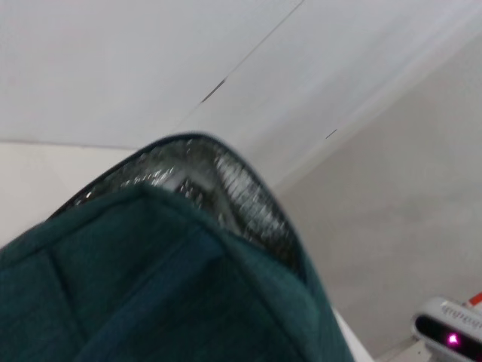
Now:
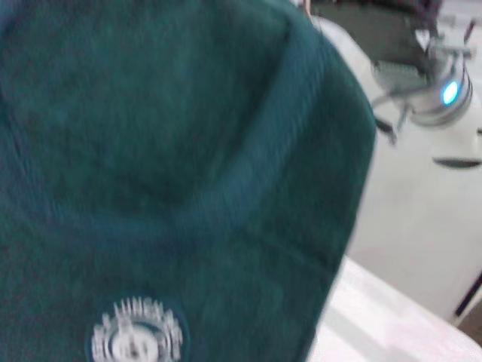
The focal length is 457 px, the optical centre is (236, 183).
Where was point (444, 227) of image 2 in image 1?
[432, 259]
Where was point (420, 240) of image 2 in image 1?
[405, 263]
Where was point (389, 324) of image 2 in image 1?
out of view
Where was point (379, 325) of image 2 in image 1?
out of view
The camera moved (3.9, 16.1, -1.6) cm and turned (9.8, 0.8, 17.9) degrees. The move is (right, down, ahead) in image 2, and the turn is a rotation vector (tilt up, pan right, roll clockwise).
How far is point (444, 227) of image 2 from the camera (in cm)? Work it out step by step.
Match in image 1: (432, 259)
Lens distortion: small
Corrected for the turn = (432, 259) rotated by (-9.8, -0.8, -17.9) degrees = (457, 274)
Parallax in y = 274 - 227 = 47 px
Pixels from centre = 274 - 183 = 91 px
Depth = (focal length · move down - pixels from centre · move ahead) / parallax = (457 · 16.1 - 91 · (-1.6)) / 47 = (7357.7 - (-145.6)) / 47 = 7503.3 / 47 = 159.6 cm
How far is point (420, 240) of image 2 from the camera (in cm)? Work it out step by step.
Match in image 1: (405, 263)
Lens distortion: small
Corrected for the turn = (405, 263) rotated by (-9.8, -0.8, -17.9) degrees = (433, 287)
Parallax in y = 287 - 240 = 47 px
Pixels from centre = 287 - 183 = 104 px
Depth = (focal length · move down - pixels from centre · move ahead) / parallax = (457 · 16.1 - 104 · (-1.6)) / 47 = (7357.7 - (-166.4)) / 47 = 7524.1 / 47 = 160.1 cm
